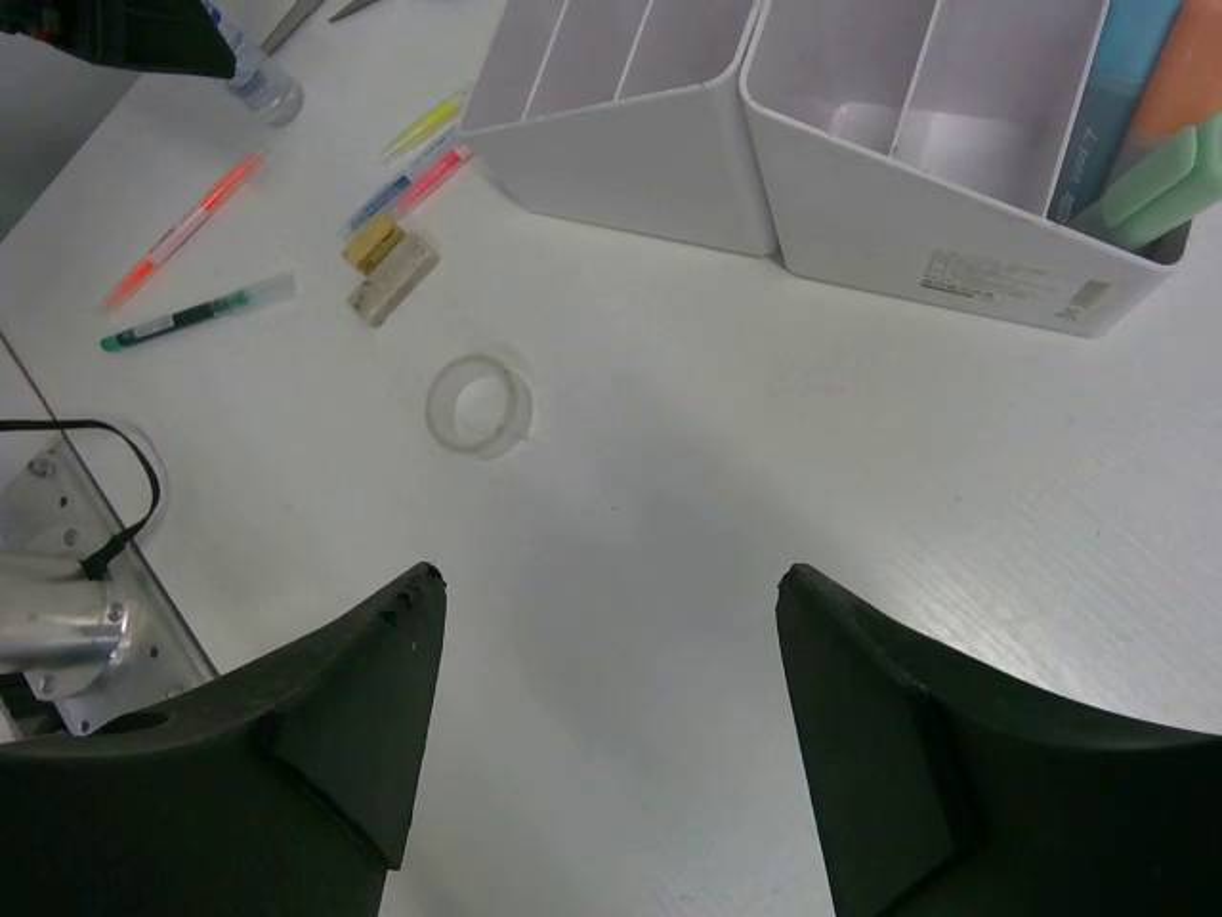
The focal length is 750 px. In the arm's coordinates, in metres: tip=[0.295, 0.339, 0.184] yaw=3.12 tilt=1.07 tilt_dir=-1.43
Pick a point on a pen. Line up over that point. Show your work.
Pen: pixel (239, 176)
Going straight down, the gripper lands at: (743, 603)
Offset right in the picture ≈ -0.301 m
Offset up in the picture ≈ 0.268 m
Picture right, in the arm's axes = (cos(yaw), sin(yaw)) = (cos(3.12), sin(3.12)) = (-1.000, 0.022)
Picture up, in the arm's axes = (-sin(yaw), cos(yaw)) = (-0.022, -1.000)
Move = offset right × picture right + offset up × picture up = -0.301 × (-1.000, 0.022) + 0.268 × (-0.022, -1.000) = (0.295, -0.275) m
New position = tip + move = (0.295, 0.339) + (0.295, -0.275) = (0.590, 0.064) m
Length of the move = √(0.295² + (-0.275)²) = 0.403 m
Lined up before the move (within 0.02 m)? 0.403 ≥ 0.02, so no
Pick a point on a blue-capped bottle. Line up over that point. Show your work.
Blue-capped bottle: pixel (260, 81)
Going straight down, the gripper lands at: (743, 603)
Offset right in the picture ≈ -0.264 m
Offset up in the picture ≈ 0.305 m
Picture right, in the arm's axes = (cos(yaw), sin(yaw)) = (cos(3.12), sin(3.12)) = (-1.000, 0.022)
Picture up, in the arm's axes = (-sin(yaw), cos(yaw)) = (-0.022, -1.000)
Move = offset right × picture right + offset up × picture up = -0.264 × (-1.000, 0.022) + 0.305 × (-0.022, -1.000) = (0.257, -0.311) m
New position = tip + move = (0.295, 0.339) + (0.257, -0.311) = (0.552, 0.028) m
Length of the move = √(0.257² + (-0.311)²) = 0.403 m
Lined up before the move (within 0.02 m)? 0.403 ≥ 0.02, so no
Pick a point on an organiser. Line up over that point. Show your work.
Organiser: pixel (604, 115)
Going straight down, the gripper lands at: (743, 603)
Offset right in the picture ≈ -0.028 m
Offset up in the picture ≈ 0.172 m
Picture right, in the arm's axes = (cos(yaw), sin(yaw)) = (cos(3.12), sin(3.12)) = (-1.000, 0.022)
Picture up, in the arm's axes = (-sin(yaw), cos(yaw)) = (-0.022, -1.000)
Move = offset right × picture right + offset up × picture up = -0.028 × (-1.000, 0.022) + 0.172 × (-0.022, -1.000) = (0.024, -0.173) m
New position = tip + move = (0.295, 0.339) + (0.024, -0.173) = (0.319, 0.166) m
Length of the move = √(0.024² + (-0.173)²) = 0.175 m
Lined up before the move (within 0.02 m)? 0.175 ≥ 0.02, so no
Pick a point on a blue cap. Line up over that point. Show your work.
Blue cap: pixel (1135, 42)
Going straight down, the gripper lands at: (743, 603)
Offset right in the picture ≈ 0.148 m
Offset up in the picture ≈ 0.175 m
Picture right, in the arm's axes = (cos(yaw), sin(yaw)) = (cos(3.12), sin(3.12)) = (-1.000, 0.022)
Picture up, in the arm's axes = (-sin(yaw), cos(yaw)) = (-0.022, -1.000)
Move = offset right × picture right + offset up × picture up = 0.148 × (-1.000, 0.022) + 0.175 × (-0.022, -1.000) = (-0.152, -0.172) m
New position = tip + move = (0.295, 0.339) + (-0.152, -0.172) = (0.143, 0.167) m
Length of the move = √((-0.152)² + (-0.172)²) = 0.230 m
Lined up before the move (within 0.02 m)? 0.230 ≥ 0.02, so no
